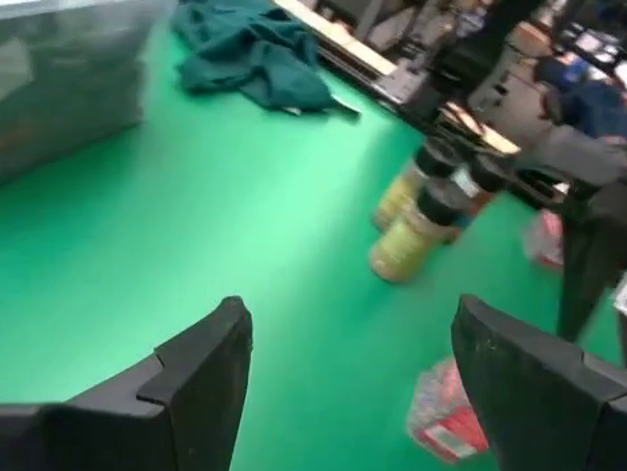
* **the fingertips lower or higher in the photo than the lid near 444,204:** lower
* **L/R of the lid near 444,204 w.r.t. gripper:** right
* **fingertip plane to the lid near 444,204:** 0.250 meters
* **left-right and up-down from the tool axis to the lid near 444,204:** 0.100 meters right and 0.035 meters down
